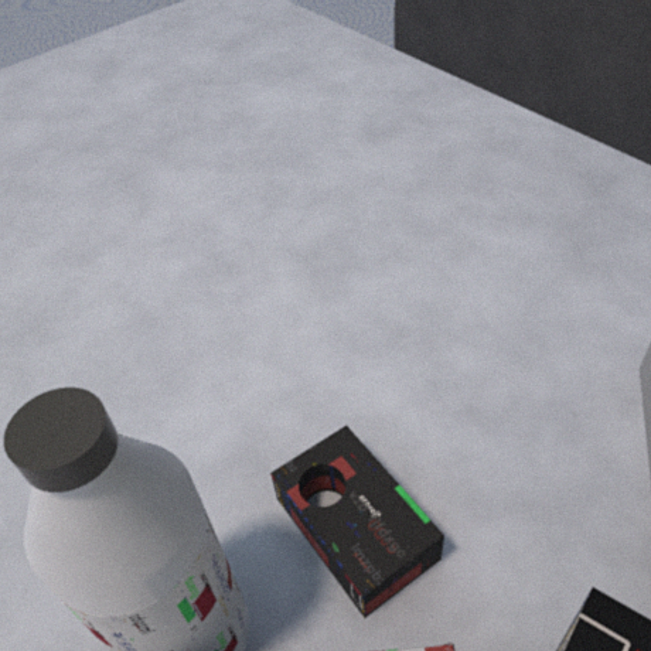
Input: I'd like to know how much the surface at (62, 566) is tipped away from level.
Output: About 64°
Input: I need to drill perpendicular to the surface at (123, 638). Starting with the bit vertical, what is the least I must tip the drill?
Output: About 90°
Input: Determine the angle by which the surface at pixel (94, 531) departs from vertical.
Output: About 26°
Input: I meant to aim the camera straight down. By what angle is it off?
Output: About 43°
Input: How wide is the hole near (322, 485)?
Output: About 1.0 in
